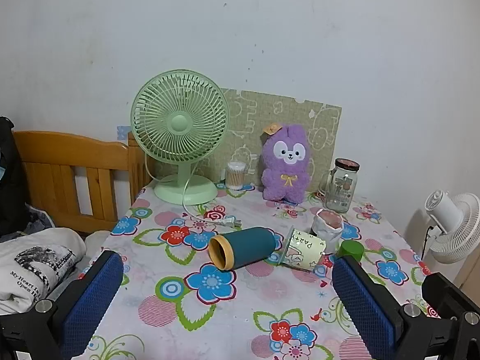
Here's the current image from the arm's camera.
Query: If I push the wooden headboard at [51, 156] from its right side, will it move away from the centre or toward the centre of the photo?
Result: Away from the centre
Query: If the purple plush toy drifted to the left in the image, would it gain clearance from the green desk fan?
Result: No
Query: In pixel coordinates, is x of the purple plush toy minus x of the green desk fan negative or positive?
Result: Positive
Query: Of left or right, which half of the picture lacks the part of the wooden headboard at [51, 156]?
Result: Right
